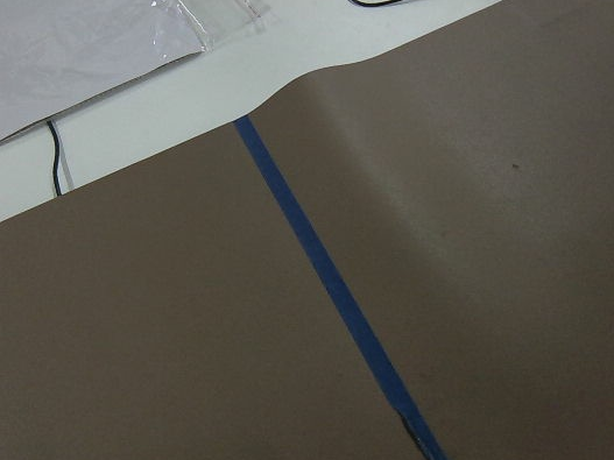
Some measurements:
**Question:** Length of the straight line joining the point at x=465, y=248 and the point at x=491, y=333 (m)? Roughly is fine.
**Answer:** 0.05 metres

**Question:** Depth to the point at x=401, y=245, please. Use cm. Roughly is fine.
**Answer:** 29 centimetres

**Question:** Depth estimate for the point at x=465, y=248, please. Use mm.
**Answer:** 281 millimetres

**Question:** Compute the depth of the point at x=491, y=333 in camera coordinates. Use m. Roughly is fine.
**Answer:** 0.26 metres

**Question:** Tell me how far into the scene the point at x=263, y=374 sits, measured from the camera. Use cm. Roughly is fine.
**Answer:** 26 centimetres

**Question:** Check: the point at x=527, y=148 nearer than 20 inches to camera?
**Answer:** yes

